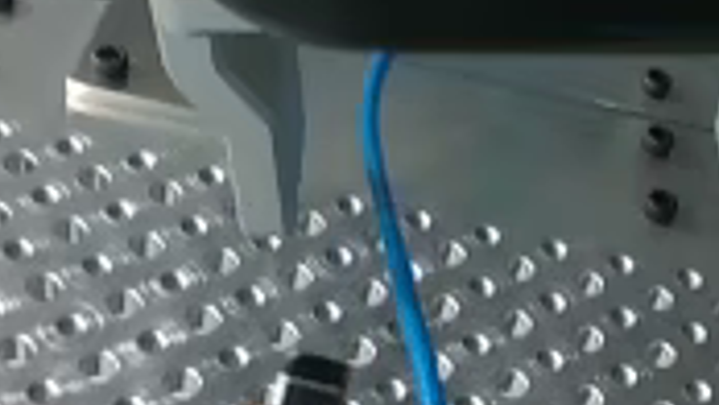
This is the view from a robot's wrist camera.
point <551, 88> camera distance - 40.8 centimeters
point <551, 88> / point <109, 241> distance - 15.5 centimeters
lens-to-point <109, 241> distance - 33.4 centimeters
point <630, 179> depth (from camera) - 38.4 centimeters
